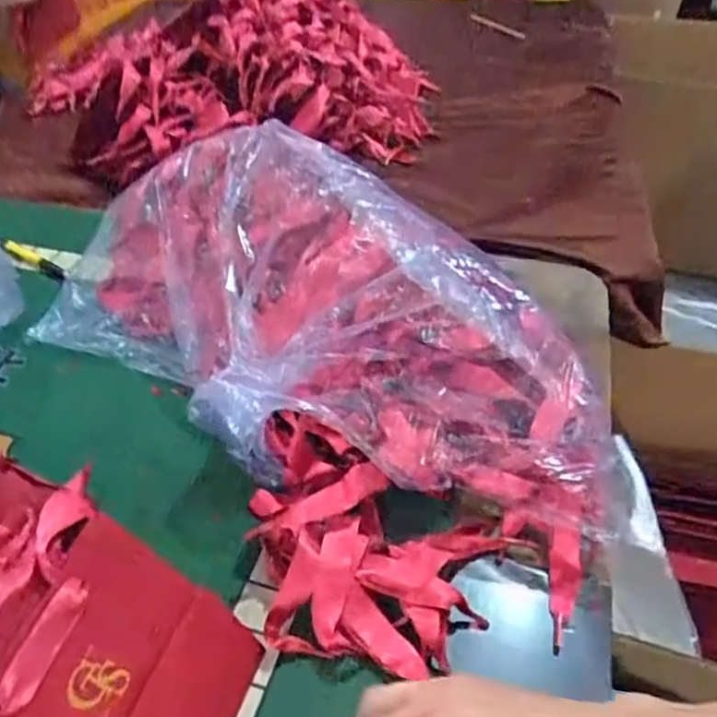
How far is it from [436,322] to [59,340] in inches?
13.82

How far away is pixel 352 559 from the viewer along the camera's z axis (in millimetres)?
441

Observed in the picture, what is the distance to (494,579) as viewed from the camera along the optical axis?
46.7 cm

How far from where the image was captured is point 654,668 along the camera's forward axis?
0.525m

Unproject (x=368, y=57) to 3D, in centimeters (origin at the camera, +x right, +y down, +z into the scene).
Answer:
(1.5, -44.5, 102.7)

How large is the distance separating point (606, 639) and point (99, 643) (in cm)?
31.9

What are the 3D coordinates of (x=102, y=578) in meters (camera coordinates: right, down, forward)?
(-0.141, 0.121, 0.381)

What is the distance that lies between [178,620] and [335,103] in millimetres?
734

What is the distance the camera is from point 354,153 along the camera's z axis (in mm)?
943

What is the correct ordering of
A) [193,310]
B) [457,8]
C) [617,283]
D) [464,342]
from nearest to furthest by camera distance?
[464,342]
[193,310]
[617,283]
[457,8]

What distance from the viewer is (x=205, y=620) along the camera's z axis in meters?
0.406

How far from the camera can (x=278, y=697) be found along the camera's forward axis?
16.72 inches

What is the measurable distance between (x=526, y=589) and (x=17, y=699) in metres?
0.307

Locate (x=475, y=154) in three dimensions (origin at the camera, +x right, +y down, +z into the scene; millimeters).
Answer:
(169, -295, 1009)

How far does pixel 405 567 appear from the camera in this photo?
1.451 ft

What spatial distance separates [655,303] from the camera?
2.369ft

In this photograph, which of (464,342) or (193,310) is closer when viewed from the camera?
(464,342)

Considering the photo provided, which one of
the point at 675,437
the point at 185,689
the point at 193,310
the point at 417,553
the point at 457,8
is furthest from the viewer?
the point at 457,8

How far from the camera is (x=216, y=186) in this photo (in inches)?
23.16

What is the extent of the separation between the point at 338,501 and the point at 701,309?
120.3cm

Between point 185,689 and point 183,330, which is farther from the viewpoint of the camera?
point 183,330

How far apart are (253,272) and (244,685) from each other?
11.62 inches

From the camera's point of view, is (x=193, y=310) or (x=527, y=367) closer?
(x=527, y=367)
